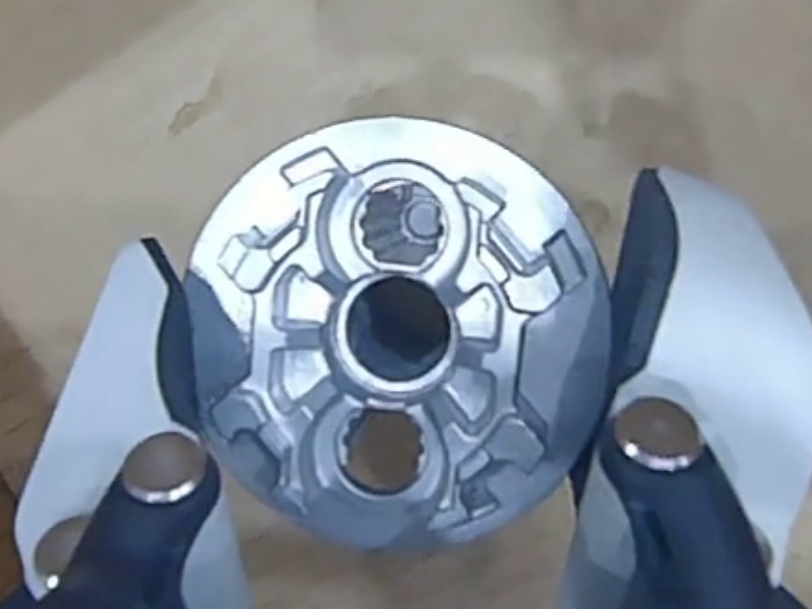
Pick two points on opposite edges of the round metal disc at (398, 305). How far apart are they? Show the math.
Actual span ≈ 5.3 cm
Edge pixels: (398, 119), (398, 545)
Span in the image = 545 − 119 = 426 px
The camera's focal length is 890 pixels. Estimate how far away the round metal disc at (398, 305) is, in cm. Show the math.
Distance = focal length × actual span ÷ span in the image = 890 × 5.3 ÷ 426 = 11.1 cm
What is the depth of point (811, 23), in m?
0.158
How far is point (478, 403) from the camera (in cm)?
10.9
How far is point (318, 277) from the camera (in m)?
0.111
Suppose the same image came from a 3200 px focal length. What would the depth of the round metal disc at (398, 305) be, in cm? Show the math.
Distance = focal length × actual span ÷ span in the image = 3200 × 5.3 ÷ 426 = 39.8 cm
